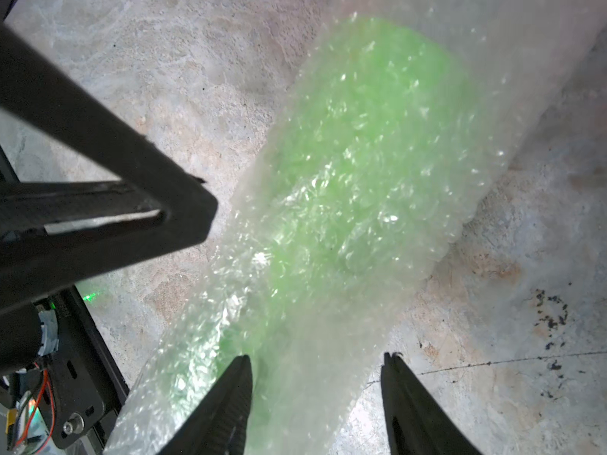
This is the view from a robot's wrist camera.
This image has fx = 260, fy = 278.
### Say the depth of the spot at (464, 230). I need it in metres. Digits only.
0.147

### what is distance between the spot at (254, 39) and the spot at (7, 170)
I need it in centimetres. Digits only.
28.5

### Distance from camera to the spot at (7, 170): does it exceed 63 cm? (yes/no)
No.

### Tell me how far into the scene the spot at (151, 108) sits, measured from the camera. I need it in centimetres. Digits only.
20.9

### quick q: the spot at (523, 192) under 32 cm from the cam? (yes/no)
Yes.

